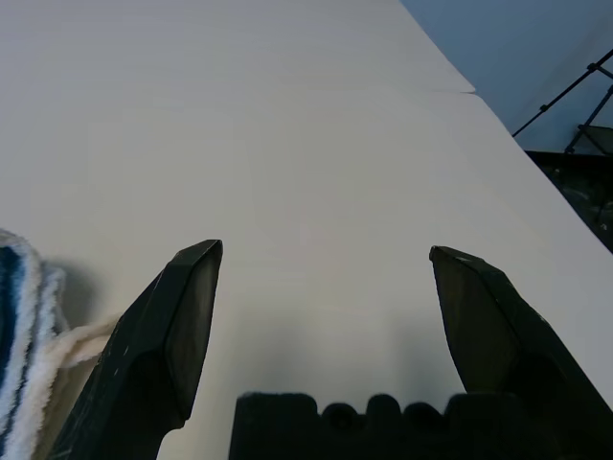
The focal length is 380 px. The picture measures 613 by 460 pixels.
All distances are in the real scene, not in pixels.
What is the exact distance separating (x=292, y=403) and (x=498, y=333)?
0.053 m

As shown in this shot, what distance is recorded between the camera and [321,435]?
0.063m

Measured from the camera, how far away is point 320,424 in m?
0.064

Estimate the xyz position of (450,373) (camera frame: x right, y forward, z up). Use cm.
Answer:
(6.4, 16.1, -6.2)

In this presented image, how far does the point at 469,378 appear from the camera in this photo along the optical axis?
0.322ft

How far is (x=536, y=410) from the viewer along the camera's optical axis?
0.078 m

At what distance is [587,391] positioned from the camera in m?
0.070

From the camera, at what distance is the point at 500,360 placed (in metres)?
0.086

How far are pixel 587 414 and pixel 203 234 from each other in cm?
17.0

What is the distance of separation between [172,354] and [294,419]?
0.096 ft

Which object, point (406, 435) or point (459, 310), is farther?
point (459, 310)

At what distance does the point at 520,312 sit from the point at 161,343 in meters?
0.080

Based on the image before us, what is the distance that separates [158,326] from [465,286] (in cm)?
8.0

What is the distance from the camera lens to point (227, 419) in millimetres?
142

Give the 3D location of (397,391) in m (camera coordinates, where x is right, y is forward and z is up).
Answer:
(0.039, 0.153, -0.066)

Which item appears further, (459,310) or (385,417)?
(459,310)

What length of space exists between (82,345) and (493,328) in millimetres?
145

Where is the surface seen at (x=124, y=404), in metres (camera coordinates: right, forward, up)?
(-0.031, 0.065, -0.030)

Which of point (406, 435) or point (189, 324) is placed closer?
point (406, 435)

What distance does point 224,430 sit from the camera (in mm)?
139

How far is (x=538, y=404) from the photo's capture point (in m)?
0.078
